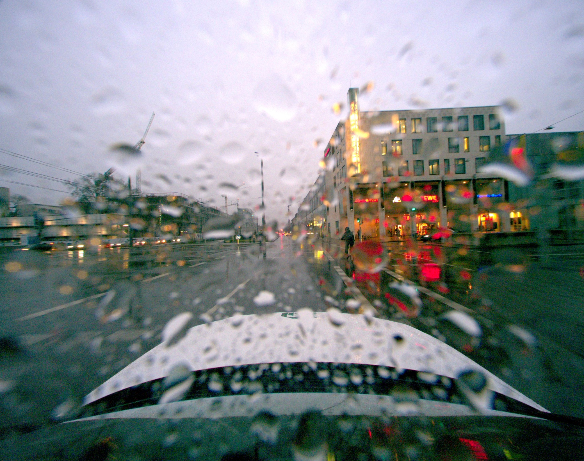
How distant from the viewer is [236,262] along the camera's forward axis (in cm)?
2955

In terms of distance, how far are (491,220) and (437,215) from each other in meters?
8.39

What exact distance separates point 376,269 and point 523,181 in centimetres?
601

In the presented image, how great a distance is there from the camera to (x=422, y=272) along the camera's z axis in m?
7.53

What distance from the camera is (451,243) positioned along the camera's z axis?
16.9 m

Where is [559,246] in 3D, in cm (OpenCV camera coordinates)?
(1584, 103, 1315)

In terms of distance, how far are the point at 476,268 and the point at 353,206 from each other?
28.5m

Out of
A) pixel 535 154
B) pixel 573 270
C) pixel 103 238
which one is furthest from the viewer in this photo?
pixel 103 238

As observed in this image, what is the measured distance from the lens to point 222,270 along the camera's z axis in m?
28.7

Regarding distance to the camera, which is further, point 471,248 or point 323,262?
point 323,262

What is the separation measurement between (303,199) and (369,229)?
49.2 ft

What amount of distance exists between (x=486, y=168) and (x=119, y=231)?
277 ft

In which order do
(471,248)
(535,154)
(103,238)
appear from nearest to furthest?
(535,154)
(471,248)
(103,238)

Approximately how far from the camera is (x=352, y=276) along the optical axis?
407 inches

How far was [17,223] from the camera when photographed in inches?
2184

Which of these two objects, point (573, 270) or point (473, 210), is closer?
point (573, 270)

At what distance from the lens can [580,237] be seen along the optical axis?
15.9m

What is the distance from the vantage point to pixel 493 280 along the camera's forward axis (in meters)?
6.06

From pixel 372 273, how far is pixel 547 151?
7.09m

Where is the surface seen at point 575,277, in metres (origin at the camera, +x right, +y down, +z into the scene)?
(7.44, 1.28, 5.83)

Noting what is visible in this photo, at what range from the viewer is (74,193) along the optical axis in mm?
64136

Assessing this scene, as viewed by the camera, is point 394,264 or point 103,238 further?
point 103,238

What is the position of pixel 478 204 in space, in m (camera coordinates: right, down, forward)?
(29.34, -3.88, 35.20)
